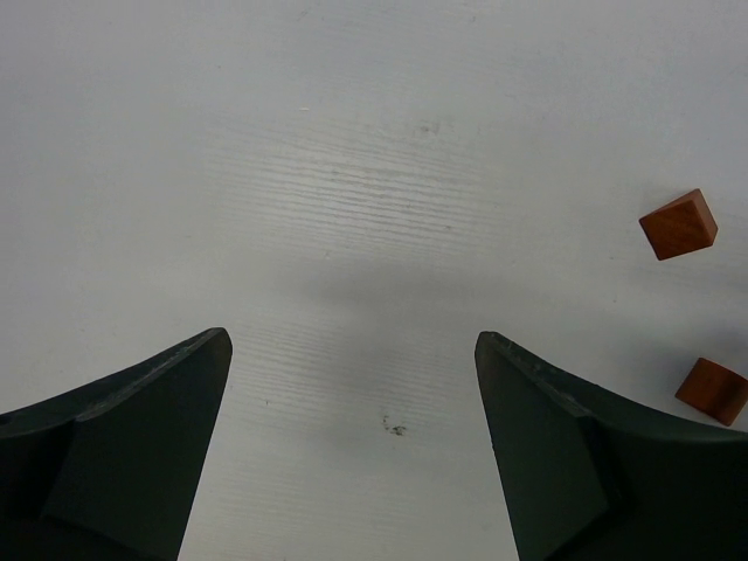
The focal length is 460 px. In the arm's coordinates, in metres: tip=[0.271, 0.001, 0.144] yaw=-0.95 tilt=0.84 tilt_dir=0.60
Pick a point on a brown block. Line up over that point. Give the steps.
Brown block: pixel (679, 228)
Spot straight below the gripper: (356, 305)
Error right in the picture: about 0.188 m
Error up in the picture: about 0.048 m
Picture right, in the arm's axes = (cos(yaw), sin(yaw)) = (cos(-0.95), sin(-0.95)) = (0.582, -0.813)
Picture up, in the arm's axes = (-sin(yaw), cos(yaw)) = (0.813, 0.582)
Move = error right * picture right + error up * picture up = 0.188 * (0.582, -0.813) + 0.048 * (0.813, 0.582) = (0.148, -0.125) m
Goal = tip + move = (0.271, 0.001) + (0.148, -0.125) = (0.419, -0.124) m
Length of the move = sqrt(0.148^2 + (-0.125)^2) = 0.194 m
Lined up to begin with (within 0.02 m)? 0.194 >= 0.02, so no
